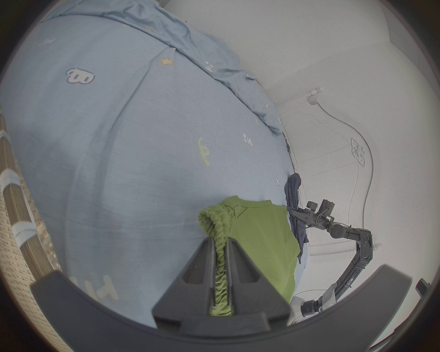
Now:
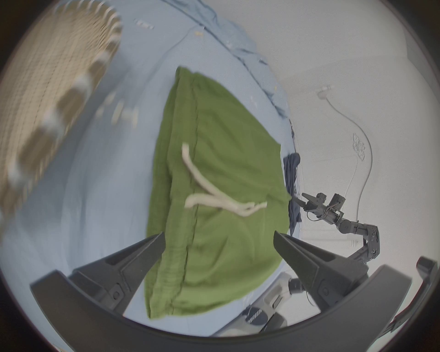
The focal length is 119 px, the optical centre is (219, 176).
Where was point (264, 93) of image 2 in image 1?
[255, 116]
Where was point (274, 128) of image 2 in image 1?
[272, 158]
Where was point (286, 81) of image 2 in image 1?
[272, 88]
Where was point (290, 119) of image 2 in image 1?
[283, 132]
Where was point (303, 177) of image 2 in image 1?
[304, 192]
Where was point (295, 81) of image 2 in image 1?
[281, 86]
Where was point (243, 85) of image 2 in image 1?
[233, 122]
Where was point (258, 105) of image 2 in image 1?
[253, 139]
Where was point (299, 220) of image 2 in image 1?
[306, 241]
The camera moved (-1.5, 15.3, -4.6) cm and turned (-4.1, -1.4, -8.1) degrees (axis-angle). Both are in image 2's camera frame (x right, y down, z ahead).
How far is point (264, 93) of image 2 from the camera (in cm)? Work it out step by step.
Same point in image 1: (255, 116)
Lens distortion: too large to triangulate
Depth by eye: about 54.5 cm
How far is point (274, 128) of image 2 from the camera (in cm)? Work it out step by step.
Same point in image 1: (272, 158)
Lens distortion: too large to triangulate
Depth by eye: about 52.9 cm
